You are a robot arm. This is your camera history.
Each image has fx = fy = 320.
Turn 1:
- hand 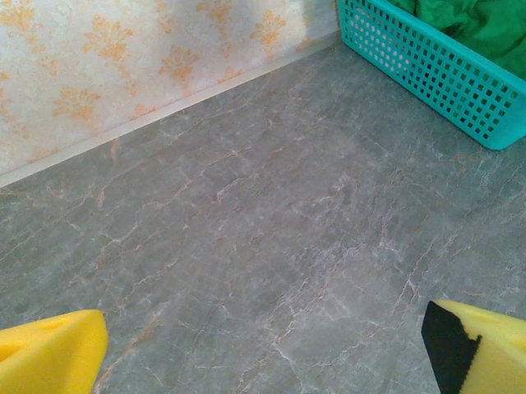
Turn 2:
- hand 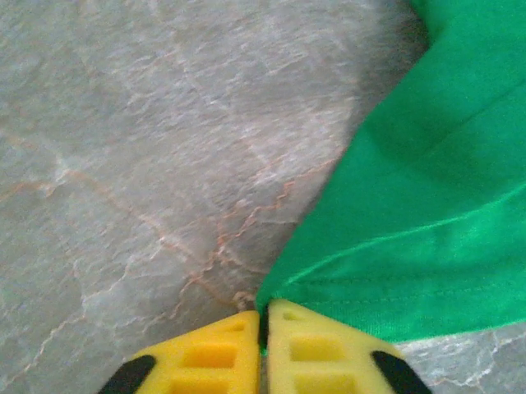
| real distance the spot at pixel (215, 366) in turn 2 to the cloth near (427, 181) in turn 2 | 7.7 centimeters |
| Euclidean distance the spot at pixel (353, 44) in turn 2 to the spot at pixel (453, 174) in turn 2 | 5.1 centimeters |
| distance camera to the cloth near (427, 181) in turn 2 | 9.5 centimeters |
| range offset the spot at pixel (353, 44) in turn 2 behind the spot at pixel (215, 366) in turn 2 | 3.0 centimeters |
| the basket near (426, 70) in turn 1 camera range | 37.9 centimeters |
